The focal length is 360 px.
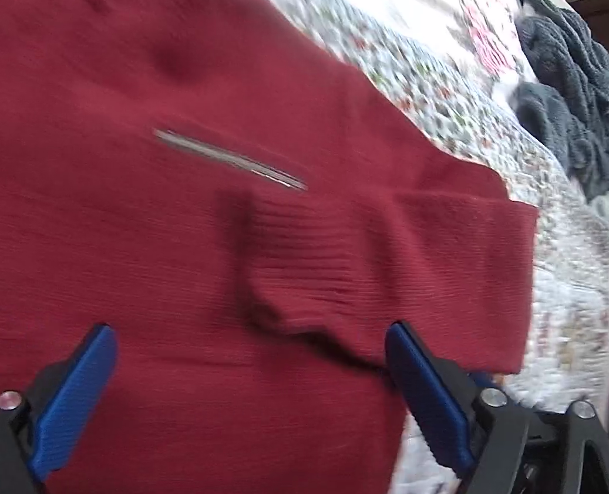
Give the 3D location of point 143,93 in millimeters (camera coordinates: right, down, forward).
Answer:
(-75, -74, 149)

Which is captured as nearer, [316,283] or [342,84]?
[316,283]

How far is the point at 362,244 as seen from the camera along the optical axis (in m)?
0.215

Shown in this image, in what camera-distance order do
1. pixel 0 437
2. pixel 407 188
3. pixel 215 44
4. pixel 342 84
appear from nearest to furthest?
1. pixel 0 437
2. pixel 215 44
3. pixel 342 84
4. pixel 407 188

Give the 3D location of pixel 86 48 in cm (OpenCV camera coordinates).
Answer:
(-10.1, -9.4, 12.9)

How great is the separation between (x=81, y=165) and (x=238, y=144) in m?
0.080

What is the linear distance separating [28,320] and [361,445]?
0.207 meters

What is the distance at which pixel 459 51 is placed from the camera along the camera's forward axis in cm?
34.3

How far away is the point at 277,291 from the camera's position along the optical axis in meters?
0.180

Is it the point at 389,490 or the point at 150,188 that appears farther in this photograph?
the point at 389,490

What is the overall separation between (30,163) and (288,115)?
0.462 ft

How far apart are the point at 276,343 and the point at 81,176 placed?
123 millimetres

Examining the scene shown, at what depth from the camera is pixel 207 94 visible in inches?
6.68

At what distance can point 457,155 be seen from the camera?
30.0 centimetres

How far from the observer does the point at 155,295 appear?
0.477ft

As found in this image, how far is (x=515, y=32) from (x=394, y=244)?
1.963ft

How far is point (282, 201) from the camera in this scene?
7.49 inches

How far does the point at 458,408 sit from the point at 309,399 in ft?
0.421

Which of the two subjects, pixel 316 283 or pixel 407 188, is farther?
pixel 407 188

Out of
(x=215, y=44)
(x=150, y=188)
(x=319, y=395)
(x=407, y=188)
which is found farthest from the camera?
(x=407, y=188)

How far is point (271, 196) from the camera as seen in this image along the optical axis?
187 mm

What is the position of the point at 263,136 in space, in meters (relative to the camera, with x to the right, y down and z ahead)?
(-0.021, -0.059, 0.187)

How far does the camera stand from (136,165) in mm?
145
